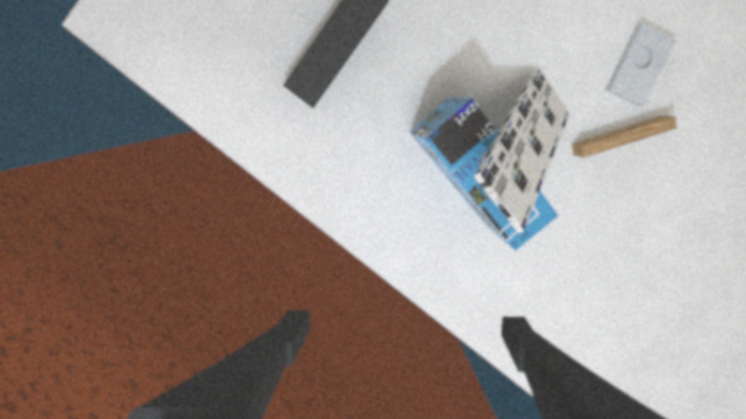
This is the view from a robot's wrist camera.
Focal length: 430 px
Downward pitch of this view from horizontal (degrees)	76 degrees
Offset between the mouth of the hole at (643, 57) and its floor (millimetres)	6 millimeters
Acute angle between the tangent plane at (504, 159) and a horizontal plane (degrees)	46 degrees
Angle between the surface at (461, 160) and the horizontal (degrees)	0 degrees
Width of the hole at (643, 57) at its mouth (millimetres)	20 millimeters
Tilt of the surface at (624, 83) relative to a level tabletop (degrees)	1 degree
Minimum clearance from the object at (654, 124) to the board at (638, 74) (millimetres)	17 millimeters
